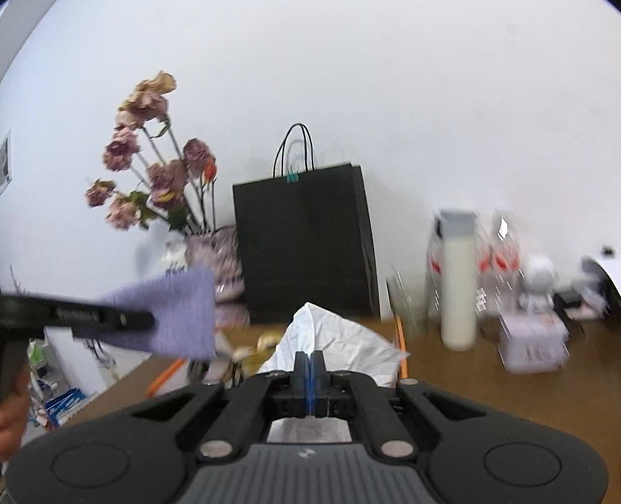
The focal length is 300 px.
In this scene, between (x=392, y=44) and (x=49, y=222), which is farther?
(x=49, y=222)

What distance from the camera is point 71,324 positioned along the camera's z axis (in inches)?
7.88

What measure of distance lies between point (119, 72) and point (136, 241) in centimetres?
56.8

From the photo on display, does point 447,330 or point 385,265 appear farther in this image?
point 385,265

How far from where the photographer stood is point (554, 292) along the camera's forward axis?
0.49 m

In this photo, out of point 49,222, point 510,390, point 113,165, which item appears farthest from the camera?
point 49,222

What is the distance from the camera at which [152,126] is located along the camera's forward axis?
699mm

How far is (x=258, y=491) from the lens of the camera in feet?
0.13

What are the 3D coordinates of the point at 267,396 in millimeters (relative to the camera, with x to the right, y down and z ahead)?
(-13, 42, 82)

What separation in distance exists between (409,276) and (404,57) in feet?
1.48

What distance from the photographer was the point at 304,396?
0.284ft

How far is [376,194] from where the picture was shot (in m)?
0.59

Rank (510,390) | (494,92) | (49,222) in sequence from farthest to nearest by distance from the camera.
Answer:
1. (49,222)
2. (494,92)
3. (510,390)

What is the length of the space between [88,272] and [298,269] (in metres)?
0.91

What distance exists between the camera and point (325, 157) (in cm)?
60.2

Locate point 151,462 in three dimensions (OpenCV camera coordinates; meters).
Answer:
(-0.031, 0.039, 0.043)

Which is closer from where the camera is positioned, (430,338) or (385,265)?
(430,338)

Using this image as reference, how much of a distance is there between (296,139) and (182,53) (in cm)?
43.2

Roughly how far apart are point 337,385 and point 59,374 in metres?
1.97

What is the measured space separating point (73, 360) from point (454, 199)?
1.72 meters

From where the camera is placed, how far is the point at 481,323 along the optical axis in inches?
19.86

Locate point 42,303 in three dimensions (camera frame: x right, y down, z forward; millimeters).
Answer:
(-222, 34, 180)

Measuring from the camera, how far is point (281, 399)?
0.09 meters
